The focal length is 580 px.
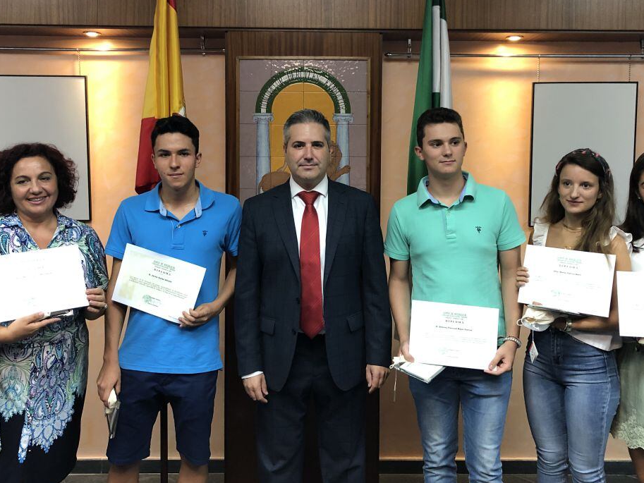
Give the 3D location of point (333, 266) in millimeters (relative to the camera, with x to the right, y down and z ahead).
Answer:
(46, 96, 2191)

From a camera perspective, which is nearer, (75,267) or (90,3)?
(75,267)

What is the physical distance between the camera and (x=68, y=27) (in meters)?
3.19

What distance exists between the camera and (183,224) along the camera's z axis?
7.55 ft

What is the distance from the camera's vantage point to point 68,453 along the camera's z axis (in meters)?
2.20

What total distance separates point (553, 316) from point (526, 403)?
0.40 metres

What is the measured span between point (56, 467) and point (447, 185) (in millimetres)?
1798

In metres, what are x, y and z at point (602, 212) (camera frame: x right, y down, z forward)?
(1.04, -0.11, 2.10)

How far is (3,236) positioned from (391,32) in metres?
2.19

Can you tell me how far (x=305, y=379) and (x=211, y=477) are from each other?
1.65 metres

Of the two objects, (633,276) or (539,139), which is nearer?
(633,276)

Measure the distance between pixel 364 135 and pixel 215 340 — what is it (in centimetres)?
143

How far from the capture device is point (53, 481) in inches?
85.5

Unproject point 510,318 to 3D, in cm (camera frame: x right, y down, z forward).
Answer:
(73, 30, 221)

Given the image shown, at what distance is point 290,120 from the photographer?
2213 mm

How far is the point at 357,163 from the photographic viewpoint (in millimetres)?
3153

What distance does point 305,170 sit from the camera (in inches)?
86.2

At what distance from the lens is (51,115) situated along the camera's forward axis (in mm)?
3433

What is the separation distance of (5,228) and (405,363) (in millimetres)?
1521

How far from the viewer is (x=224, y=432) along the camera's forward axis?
335 cm

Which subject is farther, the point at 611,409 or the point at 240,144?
the point at 240,144
